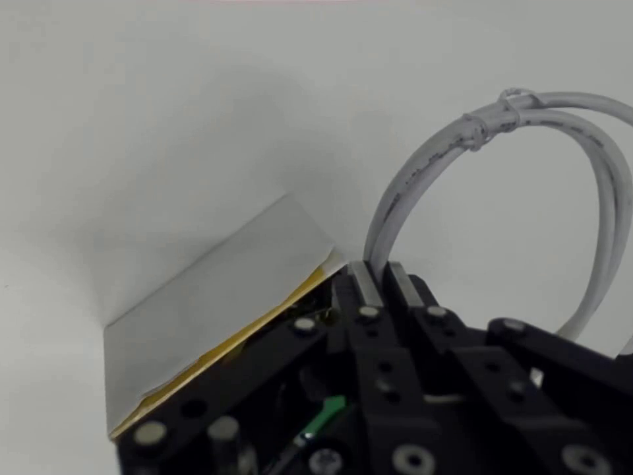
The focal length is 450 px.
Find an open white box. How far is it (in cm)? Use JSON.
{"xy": [222, 280], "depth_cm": 30.4}
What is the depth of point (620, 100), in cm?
41.8
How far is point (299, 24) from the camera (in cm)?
28.7
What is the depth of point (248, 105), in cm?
29.9
